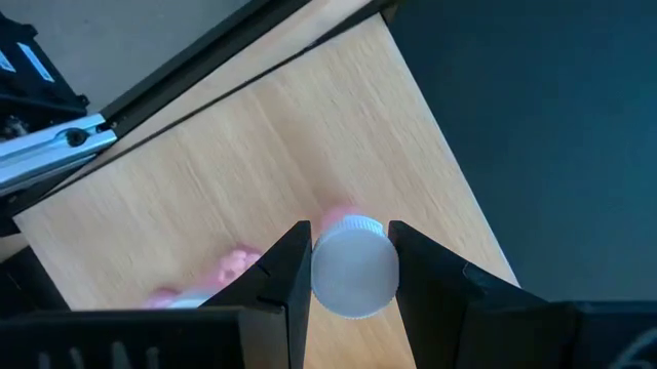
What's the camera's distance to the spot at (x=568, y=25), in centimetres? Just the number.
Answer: 19.5
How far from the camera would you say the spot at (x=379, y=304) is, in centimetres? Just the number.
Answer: 9.4
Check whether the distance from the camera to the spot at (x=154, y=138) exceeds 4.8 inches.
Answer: Yes
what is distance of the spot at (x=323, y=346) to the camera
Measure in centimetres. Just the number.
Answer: 16.0
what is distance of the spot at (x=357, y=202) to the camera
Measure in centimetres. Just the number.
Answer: 15.6
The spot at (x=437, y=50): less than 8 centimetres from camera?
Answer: No
